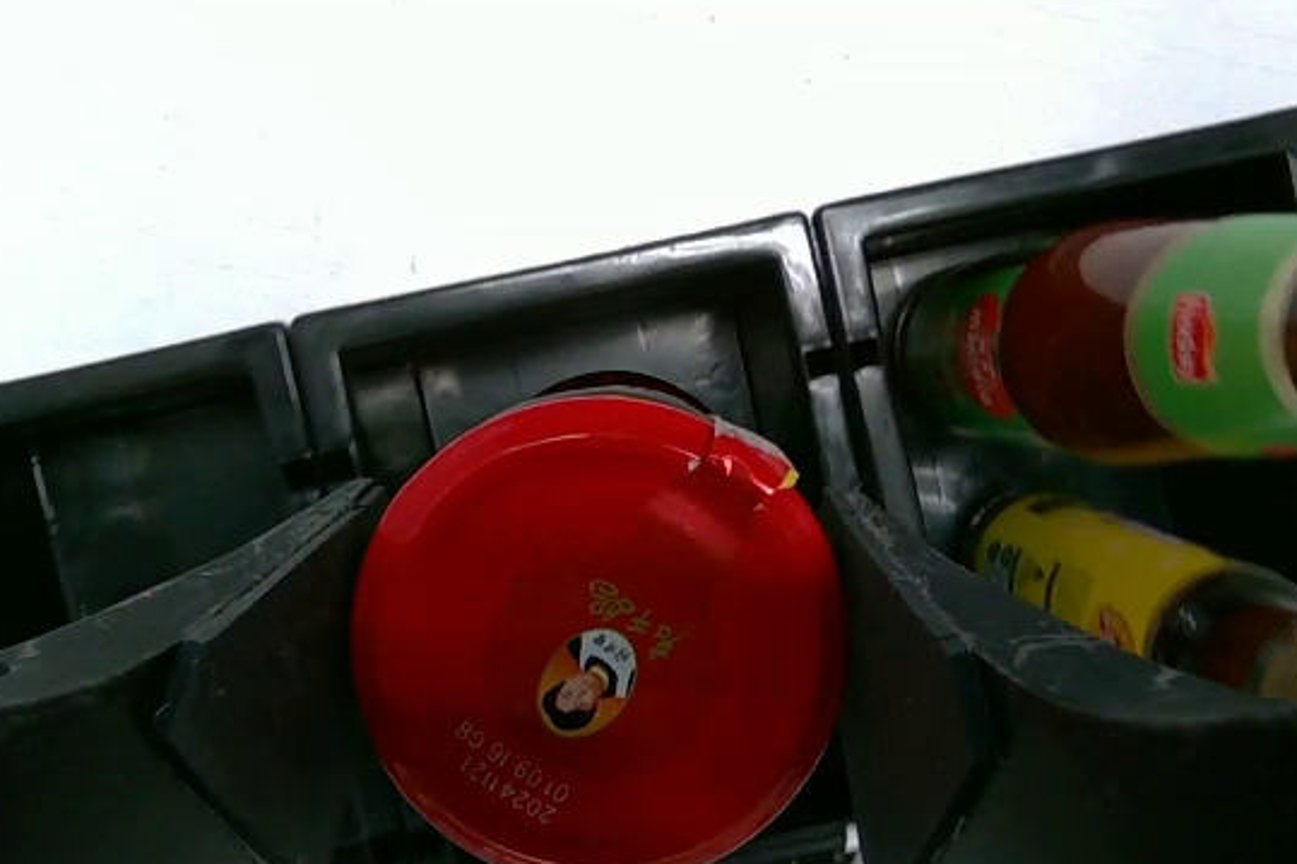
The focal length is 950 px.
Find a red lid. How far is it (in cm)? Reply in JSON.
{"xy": [600, 619], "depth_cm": 12.1}
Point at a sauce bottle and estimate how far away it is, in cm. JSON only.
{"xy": [1247, 335], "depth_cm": 13.8}
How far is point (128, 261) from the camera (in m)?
0.29
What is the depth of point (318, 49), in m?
0.29
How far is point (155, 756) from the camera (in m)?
0.08
